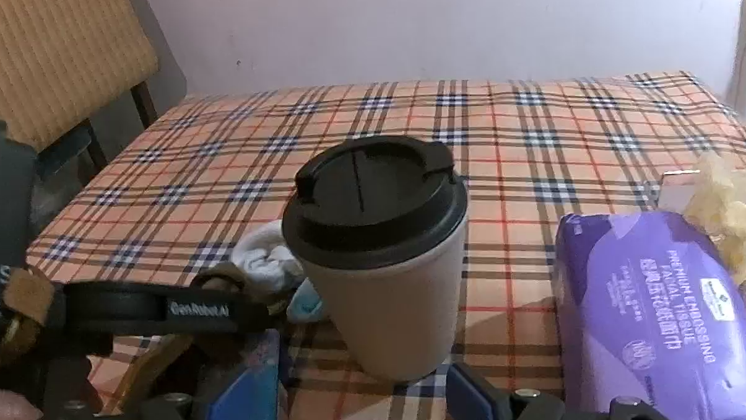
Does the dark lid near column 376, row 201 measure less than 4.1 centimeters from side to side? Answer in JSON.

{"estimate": false}

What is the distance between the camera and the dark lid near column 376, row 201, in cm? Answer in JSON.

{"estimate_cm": 19.3}

